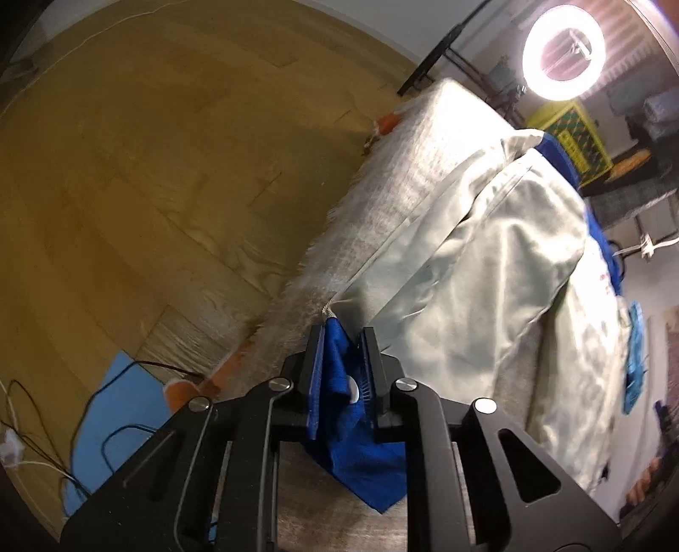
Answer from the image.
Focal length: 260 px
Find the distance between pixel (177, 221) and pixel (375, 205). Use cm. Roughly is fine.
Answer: 38
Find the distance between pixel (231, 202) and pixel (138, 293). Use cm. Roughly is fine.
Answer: 23
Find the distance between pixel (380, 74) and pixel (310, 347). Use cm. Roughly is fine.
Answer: 110
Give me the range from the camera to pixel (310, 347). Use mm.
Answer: 98
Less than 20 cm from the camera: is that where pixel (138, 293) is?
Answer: Nope.
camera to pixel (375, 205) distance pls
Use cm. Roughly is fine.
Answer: 18
